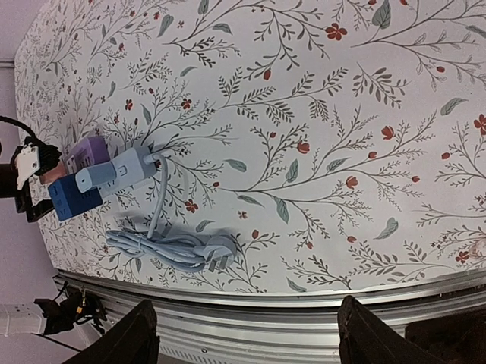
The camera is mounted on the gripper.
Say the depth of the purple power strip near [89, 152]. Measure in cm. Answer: 34.3 cm
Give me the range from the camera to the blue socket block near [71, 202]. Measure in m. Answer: 0.308 m
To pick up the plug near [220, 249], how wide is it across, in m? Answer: 0.037 m
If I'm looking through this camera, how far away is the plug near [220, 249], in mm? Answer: 280 mm
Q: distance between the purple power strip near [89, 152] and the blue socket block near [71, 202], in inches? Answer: 3.3 in
